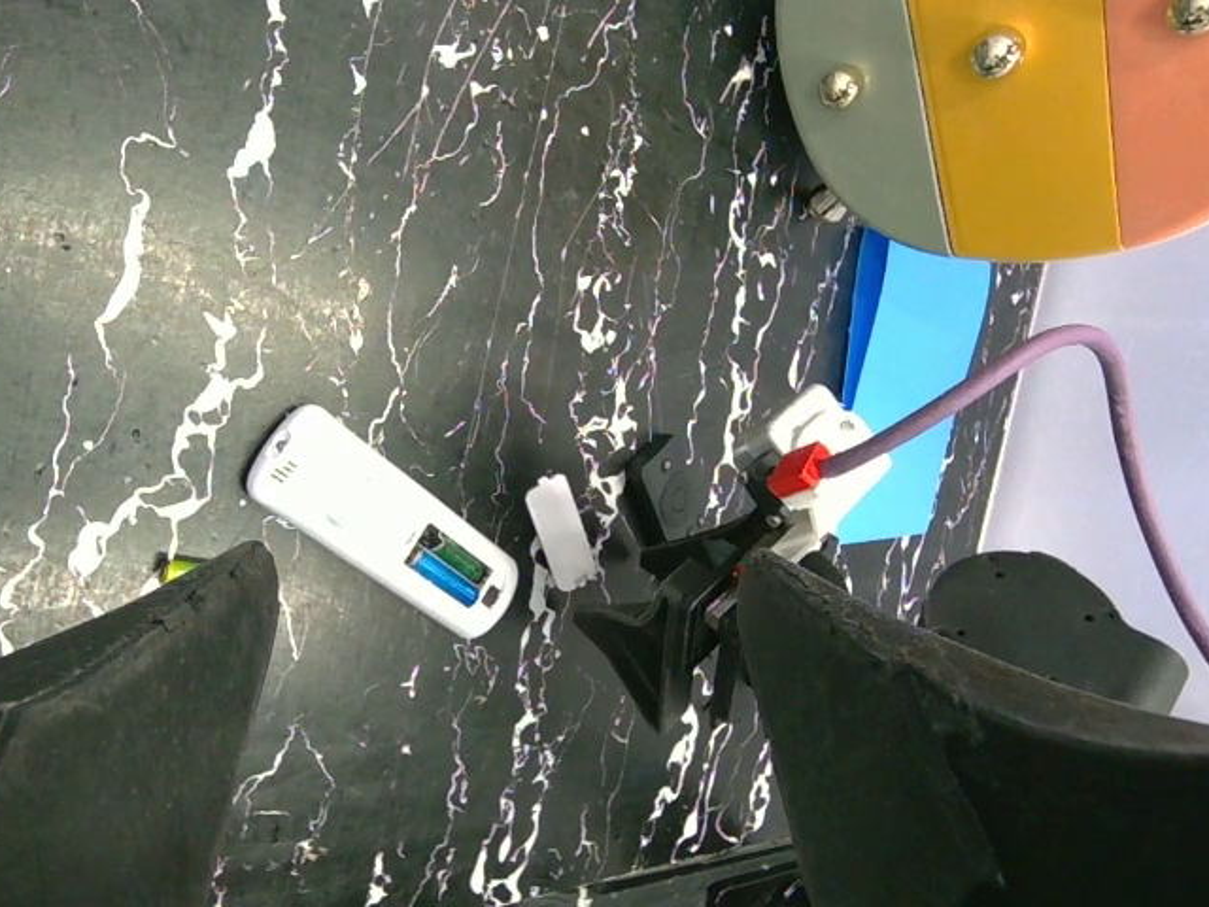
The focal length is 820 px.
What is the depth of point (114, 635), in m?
0.098
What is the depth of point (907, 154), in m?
0.434
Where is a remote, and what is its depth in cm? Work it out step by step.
Position in the image: (323, 480)
Edge pixels: (357, 567), (417, 481)
Apparent span = sqrt((417 - 357)**2 + (567 - 481)**2) = 105 px
Actual span ~ 4.4 cm
Distance from the camera = focal length * actual span / apparent span = 820 * 4.4 / 105 = 34.4 cm
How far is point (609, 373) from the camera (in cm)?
44.0
